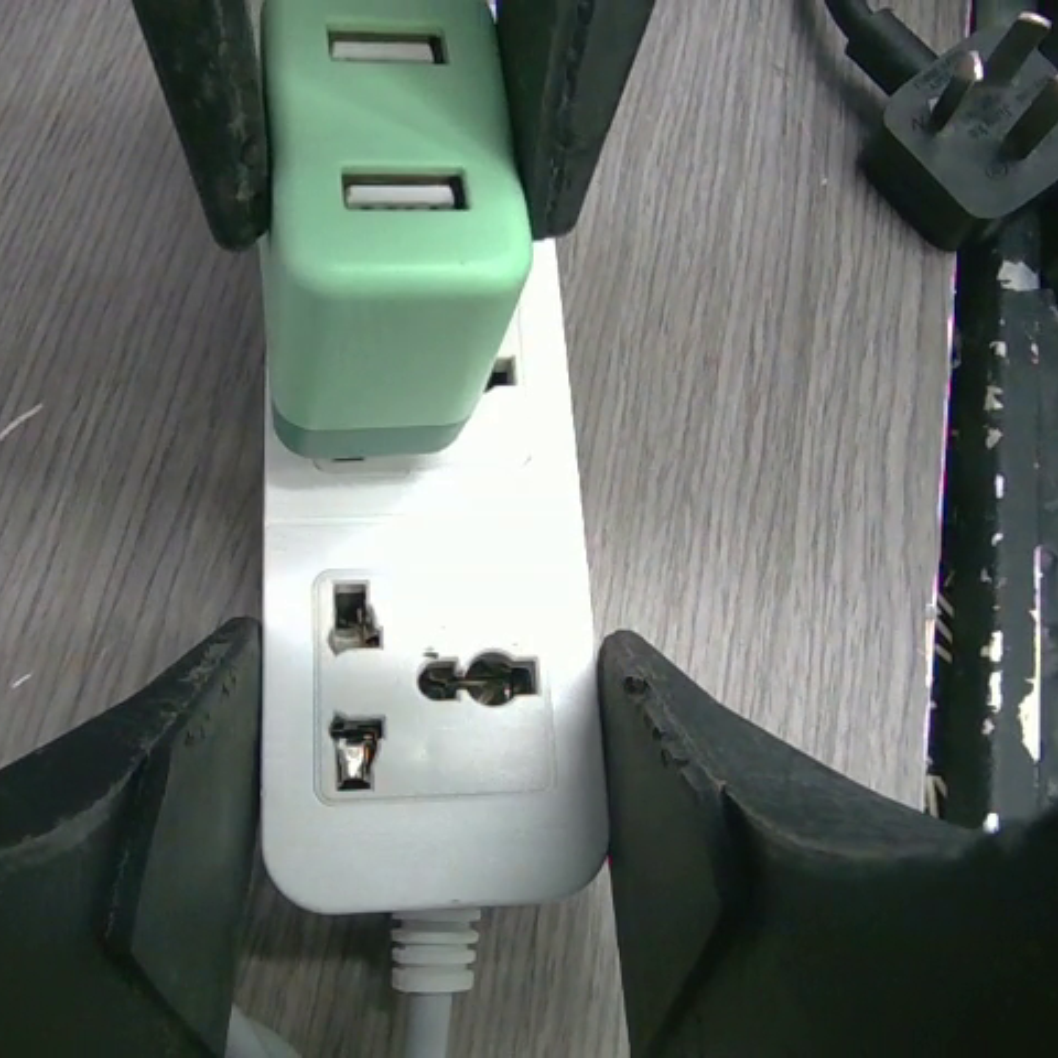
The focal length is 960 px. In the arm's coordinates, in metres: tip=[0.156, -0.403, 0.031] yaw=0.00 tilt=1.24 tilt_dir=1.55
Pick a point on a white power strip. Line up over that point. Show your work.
White power strip: pixel (435, 794)
Where the gripper would land: (428, 649)
Error right in the picture ≈ 0.001 m
Error up in the picture ≈ -0.023 m
Picture right, in the arm's axes = (cos(yaw), sin(yaw)) = (cos(0.00), sin(0.00)) = (1.000, 0.000)
Picture up, in the arm's axes = (-sin(yaw), cos(yaw)) = (0.000, 1.000)
Move = error right × picture right + error up × picture up = 0.001 × (1.000, 0.000) + (-0.023) × (0.000, 1.000) = (0.001, -0.023) m
Target = tip + move = (0.156, -0.403) + (0.001, -0.023) = (0.157, -0.426) m
Length of the move = √(0.001² + (-0.023)²) = 0.023 m
Lined up already (within 0.02 m)? 0.023 ≥ 0.02, so no
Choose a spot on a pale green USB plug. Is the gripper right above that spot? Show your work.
Pale green USB plug: pixel (395, 247)
Where the gripper would land: (428, 649)
Error right in the picture ≈ -0.006 m
Error up in the picture ≈ 0.022 m
Picture right, in the arm's axes = (cos(yaw), sin(yaw)) = (cos(0.00), sin(0.00)) = (1.000, 0.000)
Picture up, in the arm's axes = (-sin(yaw), cos(yaw)) = (0.000, 1.000)
Move = error right × picture right + error up × picture up = -0.006 × (1.000, 0.000) + 0.022 × (0.000, 1.000) = (-0.006, 0.022) m
Target = tip + move = (0.156, -0.403) + (-0.006, 0.022) = (0.150, -0.381) m
Length of the move = √((-0.006)² + 0.022²) = 0.023 m
Lined up (within 0.02 m)? 0.023 ≥ 0.02, so no
